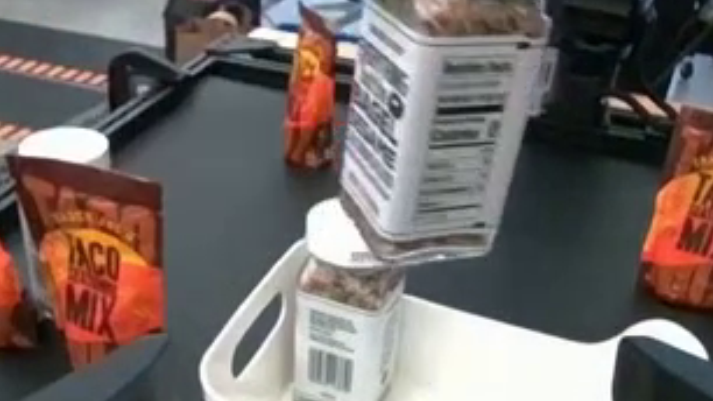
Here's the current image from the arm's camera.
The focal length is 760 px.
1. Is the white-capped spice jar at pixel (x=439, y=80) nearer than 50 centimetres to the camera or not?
yes
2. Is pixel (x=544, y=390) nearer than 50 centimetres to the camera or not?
yes
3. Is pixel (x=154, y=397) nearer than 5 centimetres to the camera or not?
no
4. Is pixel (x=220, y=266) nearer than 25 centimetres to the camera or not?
no
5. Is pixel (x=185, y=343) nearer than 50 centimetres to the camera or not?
yes
